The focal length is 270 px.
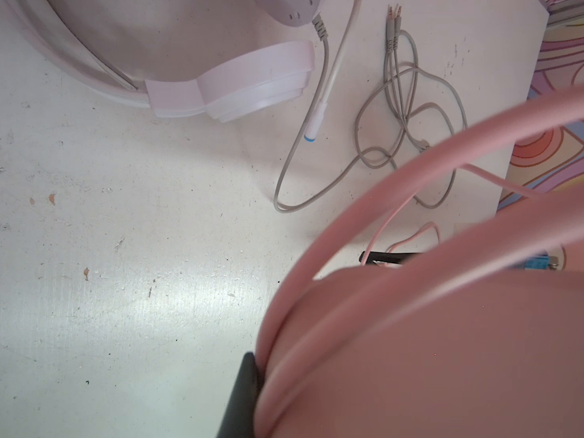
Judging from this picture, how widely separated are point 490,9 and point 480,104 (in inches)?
5.40

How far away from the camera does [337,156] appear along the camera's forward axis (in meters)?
0.35

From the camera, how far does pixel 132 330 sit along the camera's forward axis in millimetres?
242

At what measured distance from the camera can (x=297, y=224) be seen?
33.3 cm

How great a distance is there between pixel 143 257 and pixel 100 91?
13.3 centimetres

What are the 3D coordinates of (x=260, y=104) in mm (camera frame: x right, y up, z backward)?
(-23, 75, -186)

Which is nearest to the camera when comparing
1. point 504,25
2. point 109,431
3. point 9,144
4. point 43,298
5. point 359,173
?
point 9,144

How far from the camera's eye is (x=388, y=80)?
1.210 ft

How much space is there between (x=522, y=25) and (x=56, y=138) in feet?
2.49

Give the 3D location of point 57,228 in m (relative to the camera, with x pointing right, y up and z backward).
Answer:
(-0.188, -0.007, -0.191)

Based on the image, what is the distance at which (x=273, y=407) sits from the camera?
0.07 m

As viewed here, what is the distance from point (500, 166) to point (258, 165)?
1.941ft

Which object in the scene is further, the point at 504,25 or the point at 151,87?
the point at 504,25

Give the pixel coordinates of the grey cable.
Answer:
(406, 109)

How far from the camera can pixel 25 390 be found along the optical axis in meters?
0.20

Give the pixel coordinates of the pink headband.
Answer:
(393,200)

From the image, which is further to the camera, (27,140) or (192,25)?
(192,25)

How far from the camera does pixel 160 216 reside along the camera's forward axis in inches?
9.29

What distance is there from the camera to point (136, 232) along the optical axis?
0.23 meters
